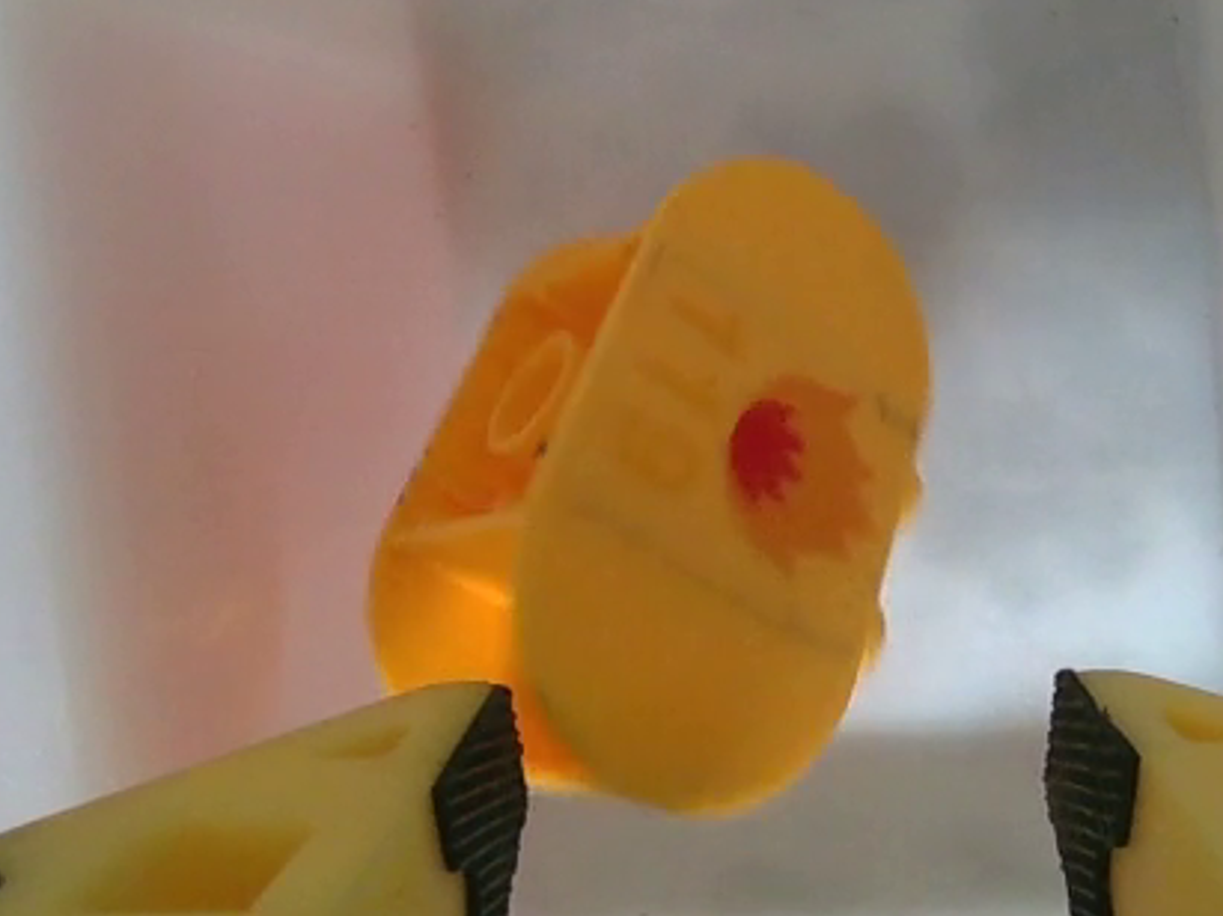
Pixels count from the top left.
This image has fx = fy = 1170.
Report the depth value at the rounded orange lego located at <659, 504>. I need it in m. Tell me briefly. The depth of the rounded orange lego located at <659, 504> is 0.096 m.
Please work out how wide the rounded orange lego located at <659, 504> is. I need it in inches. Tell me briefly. The physical width of the rounded orange lego located at <659, 504> comes out to 1.8 in.
